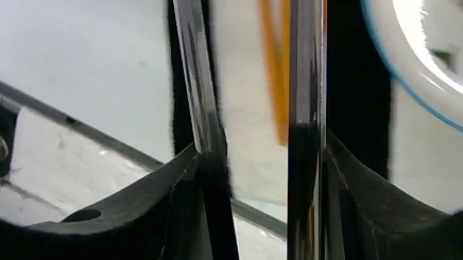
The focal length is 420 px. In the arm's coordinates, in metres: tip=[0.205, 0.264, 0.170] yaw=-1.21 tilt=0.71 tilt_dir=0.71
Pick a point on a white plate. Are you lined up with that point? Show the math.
White plate: at (416, 14)
Where the gripper would land if it went straight down: (334, 68)
Error right in the image ≈ 0.050 m
Error up in the image ≈ 0.036 m
Image right, in the arm's axes = (cos(yaw), sin(yaw)) = (cos(-1.21), sin(-1.21)) = (0.353, -0.936)
Image up, in the arm's axes = (-sin(yaw), cos(yaw)) = (0.936, 0.353)
Move = error right × image right + error up × image up = 0.050 × (0.353, -0.936) + 0.036 × (0.936, 0.353) = (0.051, -0.034) m
Target = tip + move = (0.205, 0.264) + (0.051, -0.034) = (0.256, 0.230) m
Length of the move = √(0.051² + (-0.034)²) = 0.061 m
Lined up (within 0.02 m)? 0.061 ≥ 0.02, so no
